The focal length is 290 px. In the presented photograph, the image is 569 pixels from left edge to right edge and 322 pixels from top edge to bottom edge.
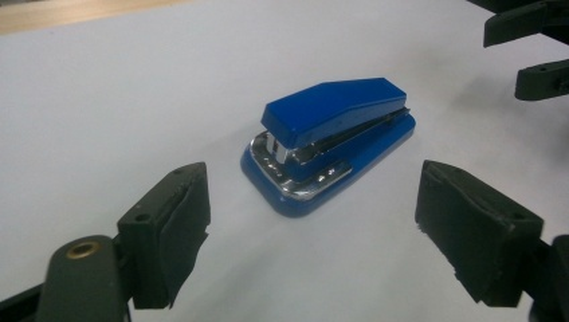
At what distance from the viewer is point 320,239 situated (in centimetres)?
16.4

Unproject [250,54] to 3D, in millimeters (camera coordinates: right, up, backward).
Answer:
(-31, 98, -266)

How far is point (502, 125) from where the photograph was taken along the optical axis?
0.256m

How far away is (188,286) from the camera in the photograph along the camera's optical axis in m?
0.139

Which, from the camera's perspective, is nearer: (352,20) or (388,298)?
(388,298)

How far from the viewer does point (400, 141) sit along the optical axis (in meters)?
0.216

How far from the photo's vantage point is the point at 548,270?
2.36 inches

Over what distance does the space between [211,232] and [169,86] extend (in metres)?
0.127

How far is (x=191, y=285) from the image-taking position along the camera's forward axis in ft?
0.458

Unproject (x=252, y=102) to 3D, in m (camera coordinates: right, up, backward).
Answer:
(-0.025, 0.045, -0.226)

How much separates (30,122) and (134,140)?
6.6 centimetres

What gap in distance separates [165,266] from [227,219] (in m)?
0.096

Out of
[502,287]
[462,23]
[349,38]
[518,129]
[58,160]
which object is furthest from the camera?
[462,23]

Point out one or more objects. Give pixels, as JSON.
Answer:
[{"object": "stapler", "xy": [336, 137]}]

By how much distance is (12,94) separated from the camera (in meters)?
0.196

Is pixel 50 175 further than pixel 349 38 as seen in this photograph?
No

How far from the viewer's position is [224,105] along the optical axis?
0.720 ft

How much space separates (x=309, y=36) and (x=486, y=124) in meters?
0.186
